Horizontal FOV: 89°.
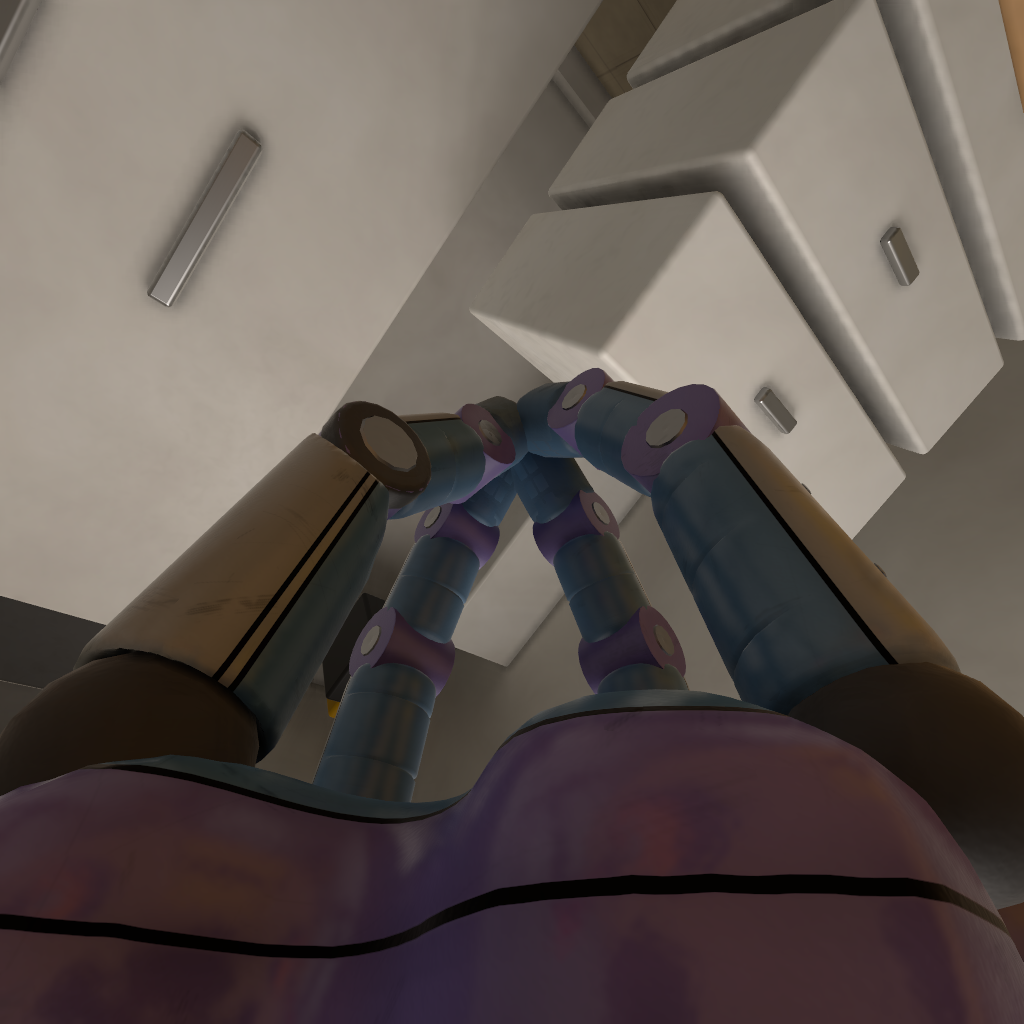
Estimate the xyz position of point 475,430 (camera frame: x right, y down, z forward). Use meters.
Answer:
(-0.009, -0.021, 0.131)

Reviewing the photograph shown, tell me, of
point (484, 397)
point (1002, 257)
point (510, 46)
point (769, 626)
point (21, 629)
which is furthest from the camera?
point (484, 397)

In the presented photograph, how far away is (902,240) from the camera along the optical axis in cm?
67.4

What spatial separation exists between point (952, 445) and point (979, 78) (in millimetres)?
923

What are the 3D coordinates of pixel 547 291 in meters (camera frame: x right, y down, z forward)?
(0.053, -0.331, 0.781)

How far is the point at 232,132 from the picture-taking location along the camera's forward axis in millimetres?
867

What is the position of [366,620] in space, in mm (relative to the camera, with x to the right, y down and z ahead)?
(-531, 396, 1899)

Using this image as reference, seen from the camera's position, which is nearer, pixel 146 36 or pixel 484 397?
pixel 146 36

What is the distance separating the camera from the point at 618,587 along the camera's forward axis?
14.5 centimetres

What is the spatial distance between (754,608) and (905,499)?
5.198 feet

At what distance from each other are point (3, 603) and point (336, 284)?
96.1 centimetres

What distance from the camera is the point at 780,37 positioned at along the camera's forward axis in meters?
0.61

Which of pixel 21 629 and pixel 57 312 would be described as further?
pixel 21 629

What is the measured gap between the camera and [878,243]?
68.0 centimetres

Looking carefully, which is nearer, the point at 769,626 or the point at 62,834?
the point at 62,834

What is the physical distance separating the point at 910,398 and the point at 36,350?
1462 millimetres

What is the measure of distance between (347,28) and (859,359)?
984 millimetres

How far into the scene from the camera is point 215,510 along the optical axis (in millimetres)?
1114

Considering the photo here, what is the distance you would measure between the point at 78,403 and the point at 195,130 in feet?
1.69

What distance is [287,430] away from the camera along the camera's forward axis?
109.9 centimetres

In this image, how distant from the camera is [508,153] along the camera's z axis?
1876 millimetres

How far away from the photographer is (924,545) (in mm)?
1243

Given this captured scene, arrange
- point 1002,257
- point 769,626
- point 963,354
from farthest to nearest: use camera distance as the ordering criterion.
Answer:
point 963,354
point 1002,257
point 769,626
